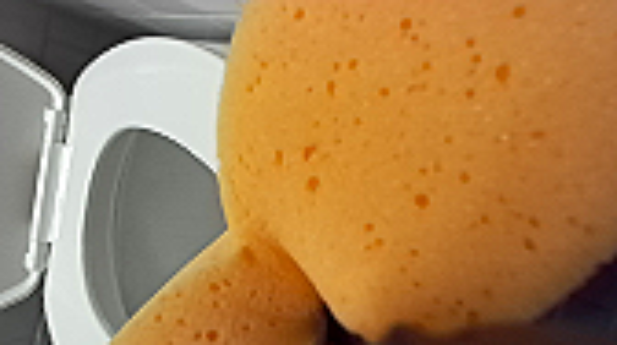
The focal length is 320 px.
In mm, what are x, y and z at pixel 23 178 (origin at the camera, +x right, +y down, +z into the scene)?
(-346, 3, 398)

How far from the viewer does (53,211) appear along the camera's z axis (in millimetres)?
400

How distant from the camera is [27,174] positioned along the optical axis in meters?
0.400

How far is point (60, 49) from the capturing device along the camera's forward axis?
57.5 centimetres

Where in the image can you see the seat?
(148, 82)

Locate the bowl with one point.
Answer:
[156, 222]

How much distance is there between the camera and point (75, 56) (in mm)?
586

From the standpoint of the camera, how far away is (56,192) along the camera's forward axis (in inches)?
15.67

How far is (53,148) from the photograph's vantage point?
0.395 metres

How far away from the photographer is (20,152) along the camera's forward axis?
39.4 cm

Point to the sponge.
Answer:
[413, 166]

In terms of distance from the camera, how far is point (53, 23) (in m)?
0.567

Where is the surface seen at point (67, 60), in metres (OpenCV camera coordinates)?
(-0.424, -0.210, 0.583)
